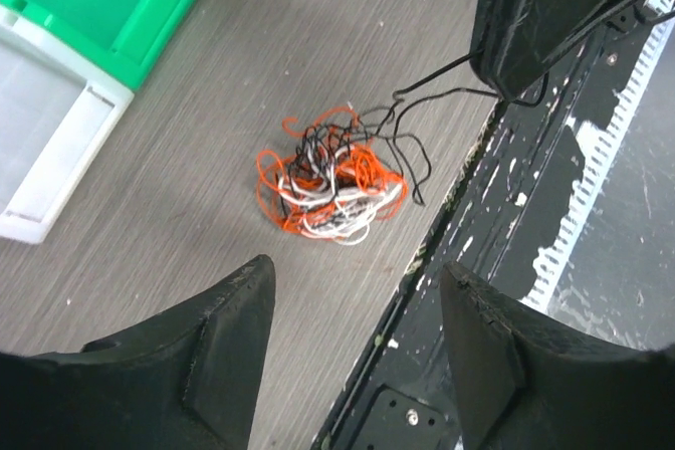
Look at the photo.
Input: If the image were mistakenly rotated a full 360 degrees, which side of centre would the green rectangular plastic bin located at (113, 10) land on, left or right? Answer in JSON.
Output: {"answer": "left"}
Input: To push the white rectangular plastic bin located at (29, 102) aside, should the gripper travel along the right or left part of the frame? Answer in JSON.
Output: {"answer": "left"}
